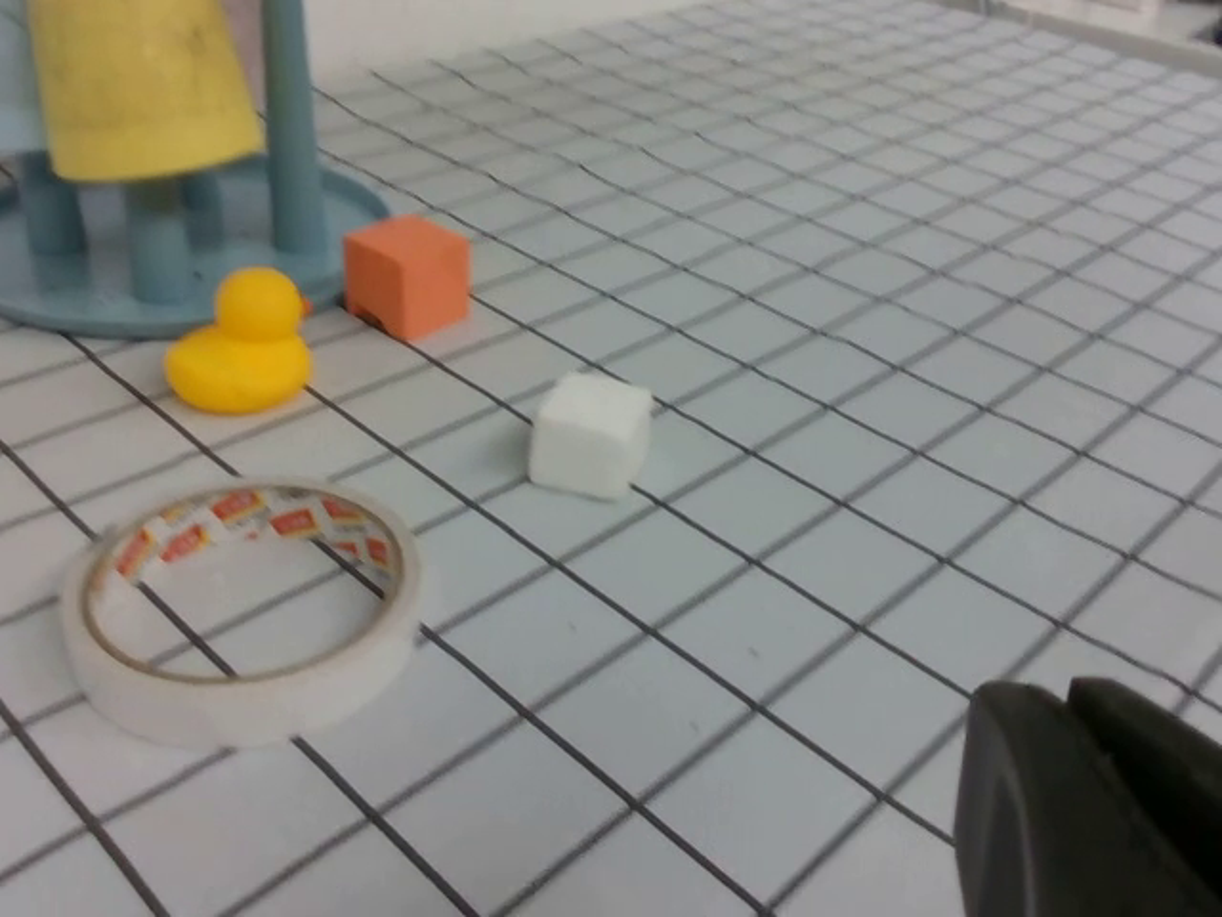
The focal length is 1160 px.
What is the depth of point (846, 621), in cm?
35.6
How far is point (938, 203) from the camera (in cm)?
67.7
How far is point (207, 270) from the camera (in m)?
0.519
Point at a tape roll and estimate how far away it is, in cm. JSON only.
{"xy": [184, 711], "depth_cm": 29.1}
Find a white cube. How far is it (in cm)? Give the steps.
Pixel: (592, 425)
Edge pixels: (579, 492), (604, 376)
Span in the image = √((604 - 579)² + (492 - 376)²) = 119 px
Real span ≈ 4.3 cm
Distance = focal length · real span / span in the image = 1160 · 4.3 / 119 = 41.9 cm
